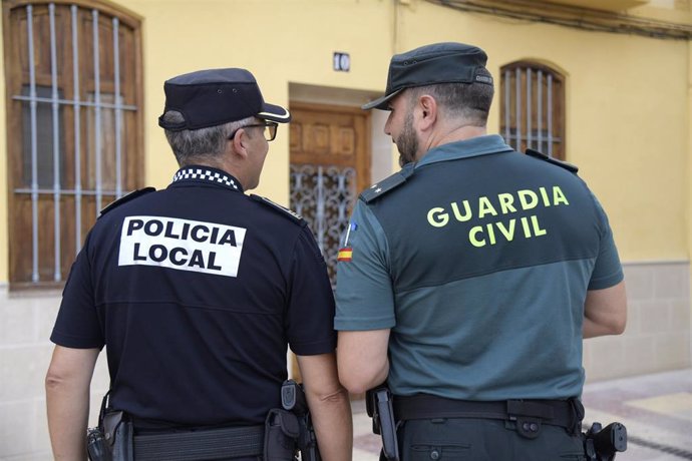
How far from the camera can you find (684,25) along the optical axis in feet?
23.0

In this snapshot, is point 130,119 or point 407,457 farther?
point 130,119

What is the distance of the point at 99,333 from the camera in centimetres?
183

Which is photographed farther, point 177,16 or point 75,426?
point 177,16

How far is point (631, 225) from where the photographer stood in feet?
22.1

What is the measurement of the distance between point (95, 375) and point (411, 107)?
3502 millimetres

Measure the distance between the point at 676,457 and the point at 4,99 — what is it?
478 centimetres

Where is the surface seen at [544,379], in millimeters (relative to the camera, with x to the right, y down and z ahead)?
(491, 369, 1748)

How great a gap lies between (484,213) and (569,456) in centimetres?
65

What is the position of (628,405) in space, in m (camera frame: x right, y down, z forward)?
(2.33, 1.44, 5.82)

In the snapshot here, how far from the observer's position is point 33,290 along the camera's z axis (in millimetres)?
4391

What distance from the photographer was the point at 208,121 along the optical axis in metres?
1.79

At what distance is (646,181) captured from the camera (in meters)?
6.84

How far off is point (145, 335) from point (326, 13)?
4002mm

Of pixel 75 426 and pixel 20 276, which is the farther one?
pixel 20 276

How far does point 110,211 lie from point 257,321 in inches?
19.5

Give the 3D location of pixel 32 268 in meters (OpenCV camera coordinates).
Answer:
(-1.96, 0.24, 4.42)

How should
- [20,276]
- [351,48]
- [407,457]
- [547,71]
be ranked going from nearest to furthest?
[407,457], [20,276], [351,48], [547,71]

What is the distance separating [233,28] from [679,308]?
511 centimetres

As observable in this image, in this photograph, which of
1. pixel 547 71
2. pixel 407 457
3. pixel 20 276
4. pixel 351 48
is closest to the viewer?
pixel 407 457

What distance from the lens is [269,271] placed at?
1.72 meters

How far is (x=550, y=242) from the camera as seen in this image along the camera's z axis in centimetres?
174

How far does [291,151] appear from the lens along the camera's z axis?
5.50 m
